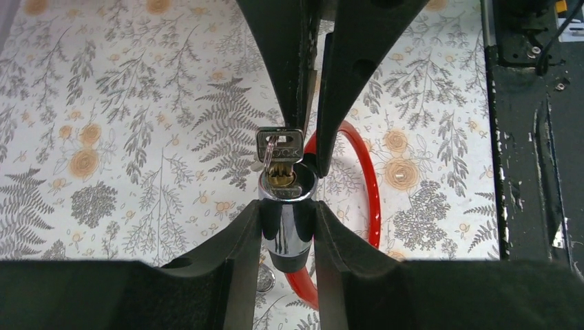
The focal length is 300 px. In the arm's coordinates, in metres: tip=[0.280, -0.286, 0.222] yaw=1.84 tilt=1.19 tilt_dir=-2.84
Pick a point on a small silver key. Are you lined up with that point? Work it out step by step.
Small silver key: at (286, 151)
Where the gripper would land if lowered vertically: (289, 205)
Gap right in the image ≈ 0.002 m
Gap up in the image ≈ 0.016 m
Image right, in the arm's axes = (cos(yaw), sin(yaw)) = (cos(1.84), sin(1.84)) = (-0.266, 0.964)
Image up, in the arm's axes = (-sin(yaw), cos(yaw)) = (-0.964, -0.266)
Move = gap right × image right + gap up × image up = 0.002 × (-0.266, 0.964) + 0.016 × (-0.964, -0.266) = (-0.016, -0.002) m
New position = tip + move = (0.280, -0.286) + (-0.016, -0.002) = (0.264, -0.288) m
Distance to move = √((-0.016)² + (-0.002)²) = 0.016 m
Lined up (within 0.02 m)? 0.016 < 0.02, so yes
